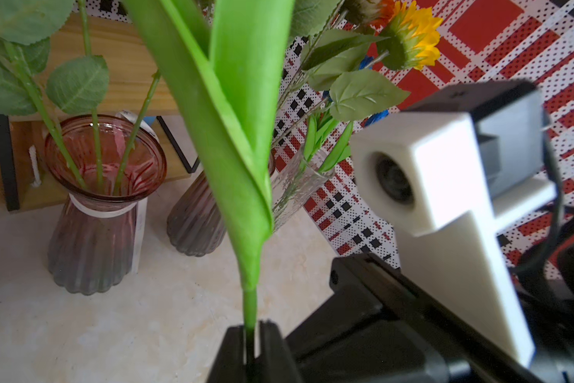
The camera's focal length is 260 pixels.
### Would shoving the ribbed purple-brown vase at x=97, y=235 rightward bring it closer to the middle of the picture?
Yes.

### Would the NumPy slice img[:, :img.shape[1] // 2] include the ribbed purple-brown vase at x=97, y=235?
Yes.

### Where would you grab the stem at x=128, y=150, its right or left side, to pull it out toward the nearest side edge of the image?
Left.

